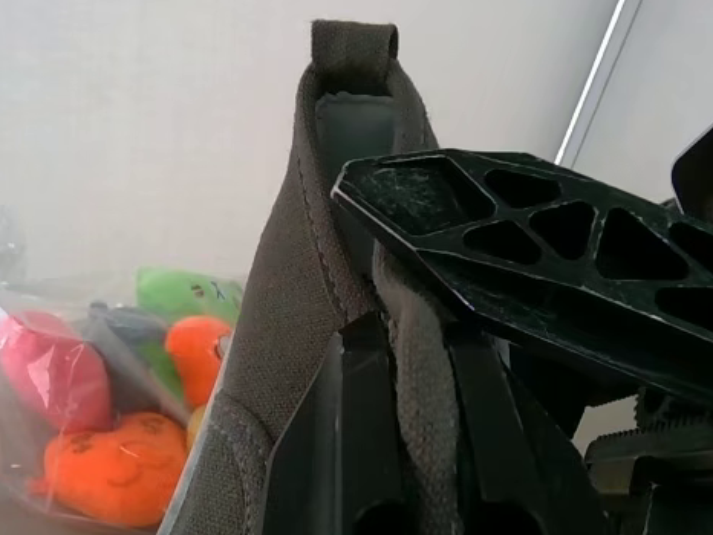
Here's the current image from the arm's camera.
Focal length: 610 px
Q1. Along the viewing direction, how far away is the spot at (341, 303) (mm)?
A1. About 100 millimeters from the camera.

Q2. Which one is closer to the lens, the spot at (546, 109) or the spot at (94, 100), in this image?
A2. That would be the spot at (94, 100).

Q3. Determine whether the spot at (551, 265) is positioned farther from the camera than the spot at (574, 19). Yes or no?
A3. no

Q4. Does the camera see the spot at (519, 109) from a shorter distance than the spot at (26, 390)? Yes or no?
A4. no

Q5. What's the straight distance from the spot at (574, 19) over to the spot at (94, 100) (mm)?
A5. I get 621 millimeters.

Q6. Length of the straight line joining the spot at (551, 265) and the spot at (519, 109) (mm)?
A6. Just about 839 millimeters.

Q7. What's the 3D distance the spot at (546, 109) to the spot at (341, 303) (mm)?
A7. 879 millimeters or so.

